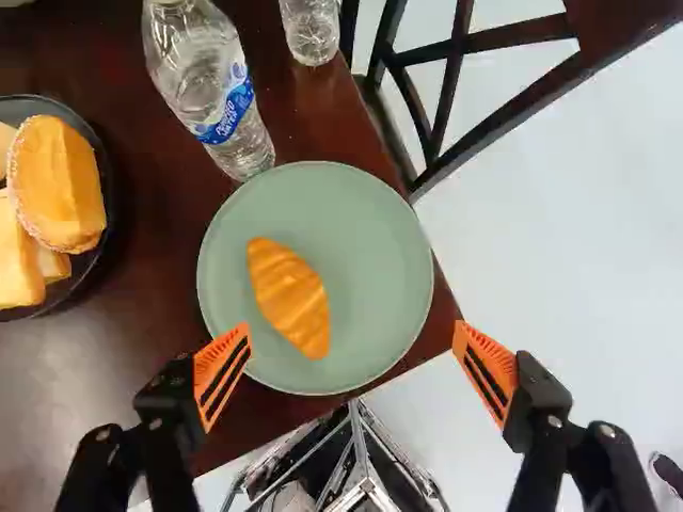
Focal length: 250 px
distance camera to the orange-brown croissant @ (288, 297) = 25.0 cm
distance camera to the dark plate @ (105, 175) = 27.8 cm
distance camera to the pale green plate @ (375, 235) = 29.4 cm
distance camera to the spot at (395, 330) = 28.5 cm
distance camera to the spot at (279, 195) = 28.4 cm
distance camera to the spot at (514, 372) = 12.3 cm
